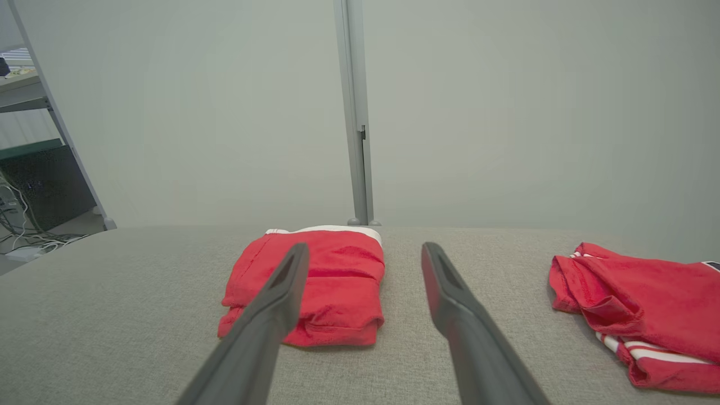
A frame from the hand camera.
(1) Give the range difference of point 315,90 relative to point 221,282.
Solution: About 14.3 inches.
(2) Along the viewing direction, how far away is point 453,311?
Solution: About 3.1 inches.
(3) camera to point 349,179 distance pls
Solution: About 31.5 inches.
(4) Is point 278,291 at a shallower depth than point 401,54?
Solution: Yes.
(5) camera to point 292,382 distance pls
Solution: About 8.6 inches.
